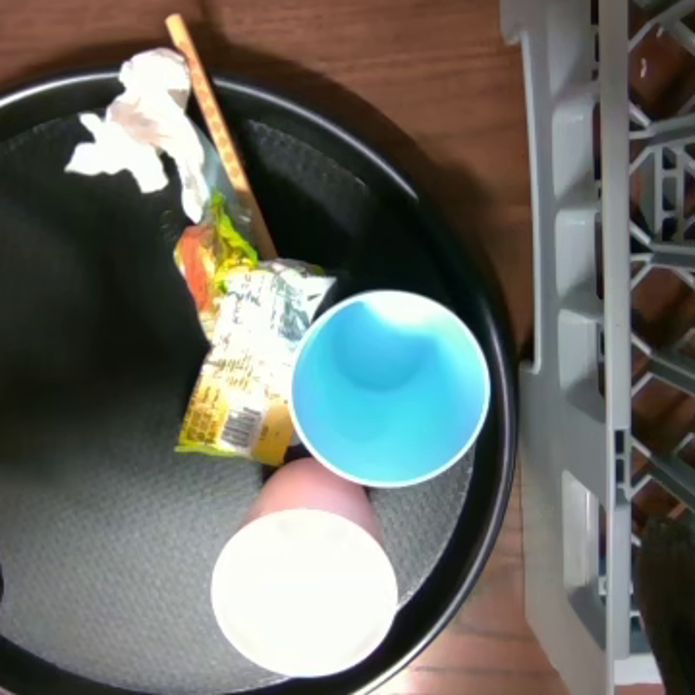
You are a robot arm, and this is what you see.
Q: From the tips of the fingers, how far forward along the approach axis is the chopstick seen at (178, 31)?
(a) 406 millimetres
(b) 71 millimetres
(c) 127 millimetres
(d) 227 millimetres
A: (d)
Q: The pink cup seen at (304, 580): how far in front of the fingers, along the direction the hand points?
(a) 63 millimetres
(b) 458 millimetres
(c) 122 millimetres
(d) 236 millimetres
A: (c)
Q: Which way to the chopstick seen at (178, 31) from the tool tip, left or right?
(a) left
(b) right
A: (a)
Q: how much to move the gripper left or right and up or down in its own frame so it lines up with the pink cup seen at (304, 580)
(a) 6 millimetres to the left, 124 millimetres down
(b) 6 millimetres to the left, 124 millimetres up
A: (a)
